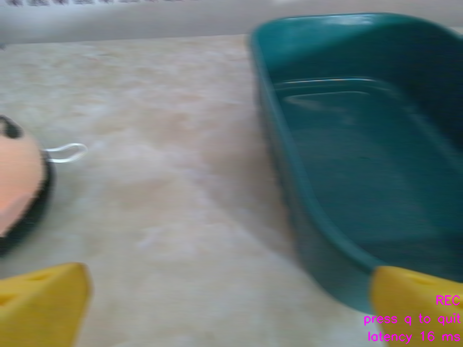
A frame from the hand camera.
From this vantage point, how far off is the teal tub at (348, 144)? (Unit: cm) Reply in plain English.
23.0 centimetres or so.
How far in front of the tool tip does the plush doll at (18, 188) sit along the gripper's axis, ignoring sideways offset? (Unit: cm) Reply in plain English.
Something like 5.0 centimetres.
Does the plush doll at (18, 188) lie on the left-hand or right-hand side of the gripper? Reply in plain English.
Left!
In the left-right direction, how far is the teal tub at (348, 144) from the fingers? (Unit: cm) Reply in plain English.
Roughly 9.7 centimetres to the right for the teal tub at (348, 144).
